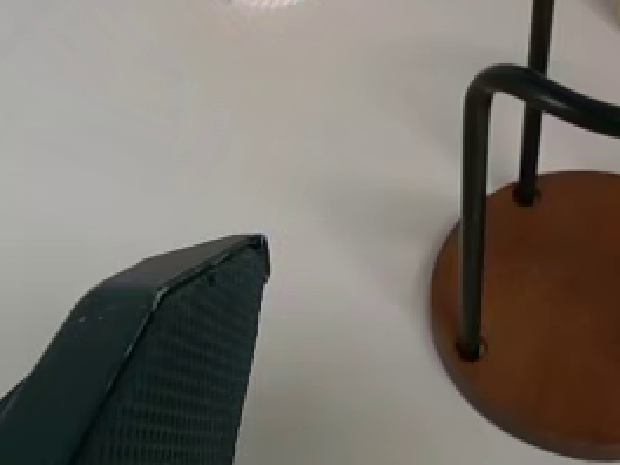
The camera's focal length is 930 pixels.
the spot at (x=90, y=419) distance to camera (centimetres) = 7
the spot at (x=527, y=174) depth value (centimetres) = 30
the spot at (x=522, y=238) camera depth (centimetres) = 30
